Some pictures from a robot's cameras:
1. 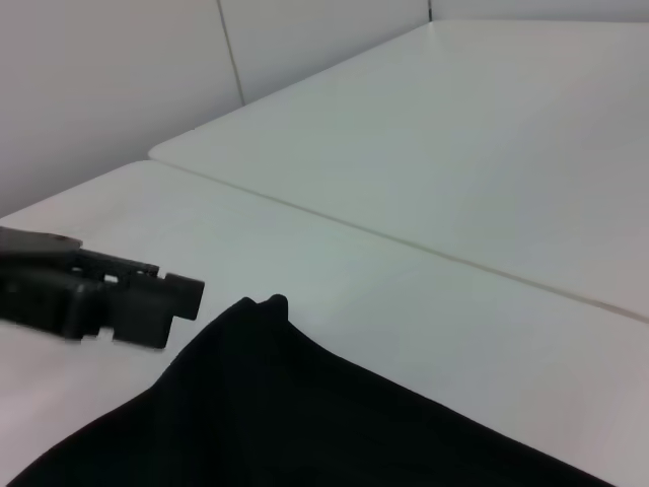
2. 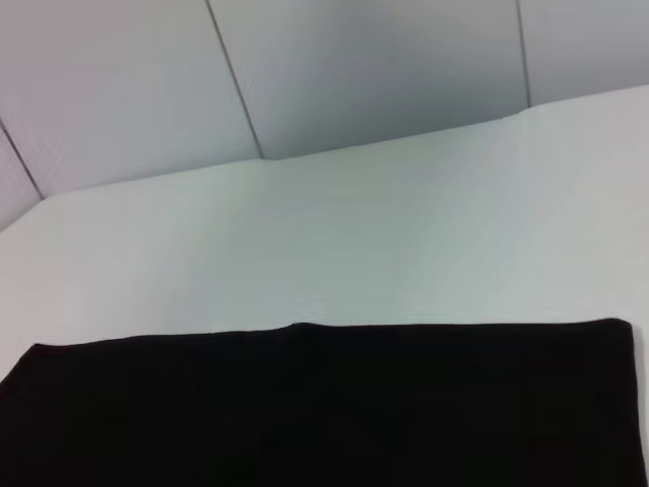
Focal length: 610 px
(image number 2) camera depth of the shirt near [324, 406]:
425 mm.
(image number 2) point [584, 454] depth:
340 mm.
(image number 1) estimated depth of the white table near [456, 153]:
587 mm.
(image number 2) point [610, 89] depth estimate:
780 mm.
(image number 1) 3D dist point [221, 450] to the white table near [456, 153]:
382 mm.
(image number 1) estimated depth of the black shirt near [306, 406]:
332 mm.
